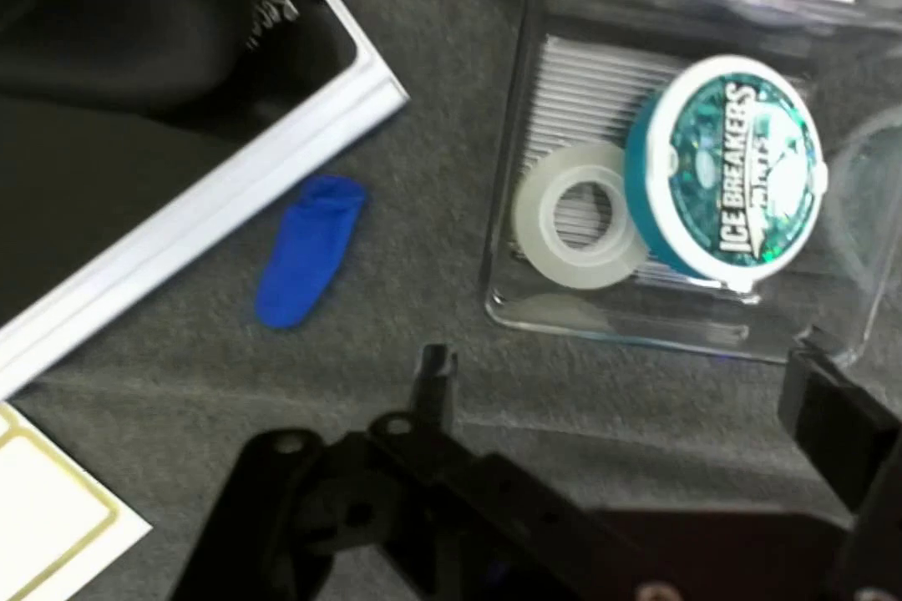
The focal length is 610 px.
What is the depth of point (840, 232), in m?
0.258
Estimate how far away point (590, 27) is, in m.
0.237
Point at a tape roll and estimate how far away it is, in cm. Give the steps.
Pixel: (587, 268)
Endpoints: (558, 150), (593, 288)
Apparent size = √((593 − 558)² + (288 − 150)²) = 142 px
Physical size ≈ 5.6 cm
Depth = focal length × physical size ÷ apparent size = 610 × 5.6 ÷ 142 = 24.1 cm
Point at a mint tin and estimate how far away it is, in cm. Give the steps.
Pixel: (724, 155)
Endpoints: (658, 98), (799, 252)
Apparent size = √((799 − 658)² + (252 − 98)²) = 209 px
Physical size ≈ 7.8 cm
Depth = focal length × physical size ÷ apparent size = 610 × 7.8 ÷ 209 = 22.8 cm
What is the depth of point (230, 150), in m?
0.228
